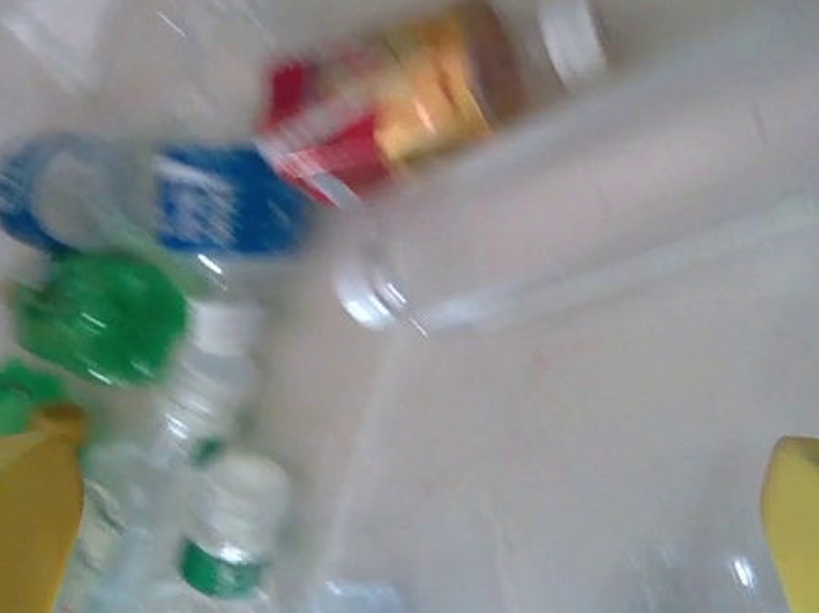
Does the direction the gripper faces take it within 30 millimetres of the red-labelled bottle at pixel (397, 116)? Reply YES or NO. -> YES
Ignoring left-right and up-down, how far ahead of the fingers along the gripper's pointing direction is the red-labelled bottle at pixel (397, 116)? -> Around 17.4 centimetres to go.
